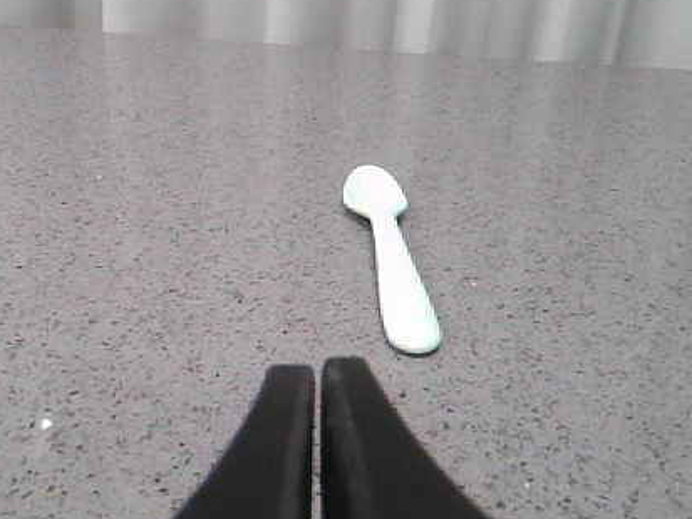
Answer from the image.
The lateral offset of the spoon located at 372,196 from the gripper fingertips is 1.5 in to the right.
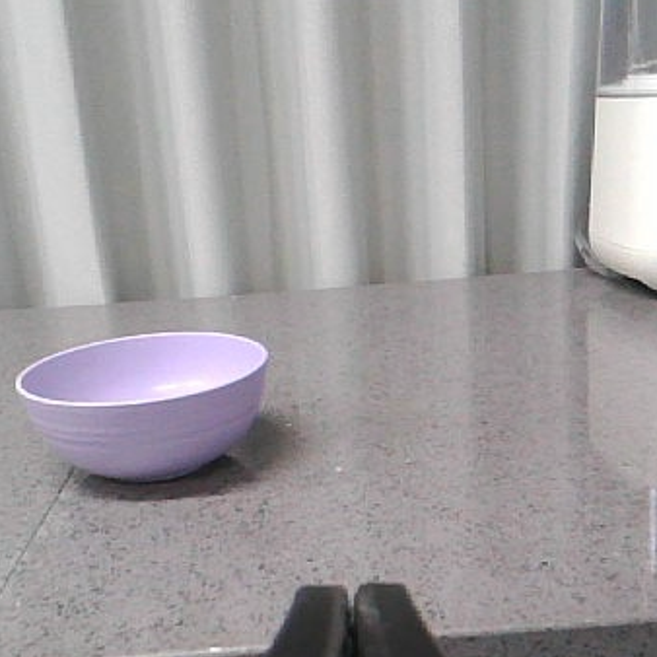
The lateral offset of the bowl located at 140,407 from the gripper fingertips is 3.9 in to the left.
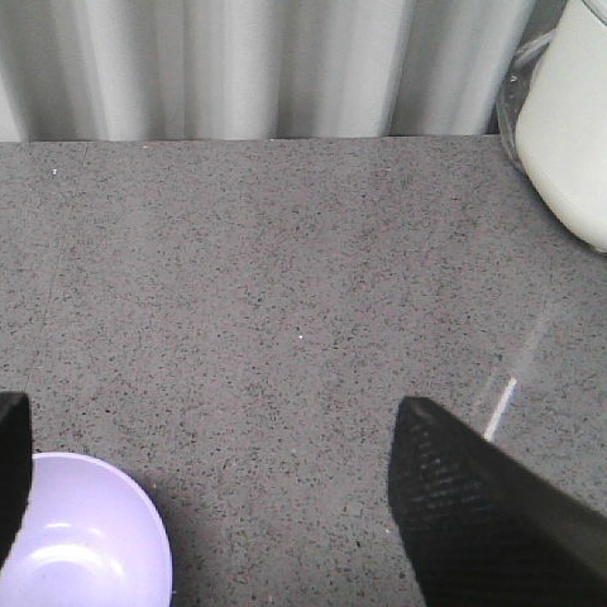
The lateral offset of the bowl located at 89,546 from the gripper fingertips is 2.7 in to the left.
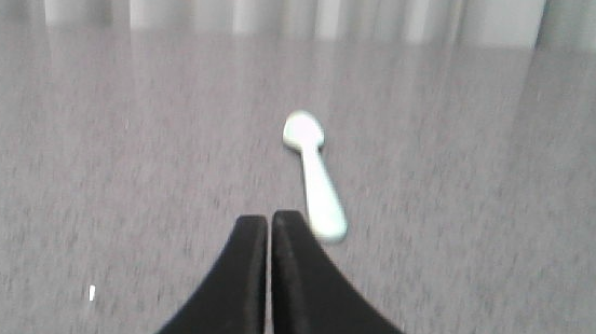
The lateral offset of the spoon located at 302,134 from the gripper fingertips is 1.5 in to the right.
